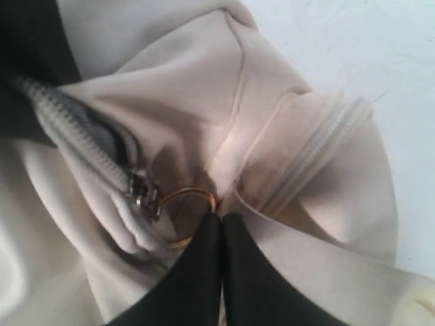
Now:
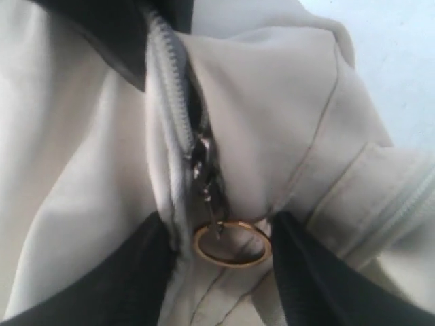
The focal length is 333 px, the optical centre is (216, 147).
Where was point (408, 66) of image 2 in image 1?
[332, 10]
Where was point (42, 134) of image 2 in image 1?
out of view
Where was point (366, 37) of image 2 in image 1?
out of view
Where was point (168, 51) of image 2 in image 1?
moved
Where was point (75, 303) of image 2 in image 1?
on the gripper
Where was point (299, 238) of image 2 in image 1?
on the gripper
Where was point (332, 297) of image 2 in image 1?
on the gripper
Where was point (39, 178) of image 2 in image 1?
out of view
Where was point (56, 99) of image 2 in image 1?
out of view
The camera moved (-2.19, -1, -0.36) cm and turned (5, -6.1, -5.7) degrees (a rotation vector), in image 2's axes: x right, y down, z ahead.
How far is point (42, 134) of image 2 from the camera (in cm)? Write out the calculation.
Match in image 1: out of view, so can't triangulate
Depth ≈ 12.3 cm
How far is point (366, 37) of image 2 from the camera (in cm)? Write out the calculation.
Match in image 1: out of view, so can't triangulate
Depth ≈ 27.6 cm
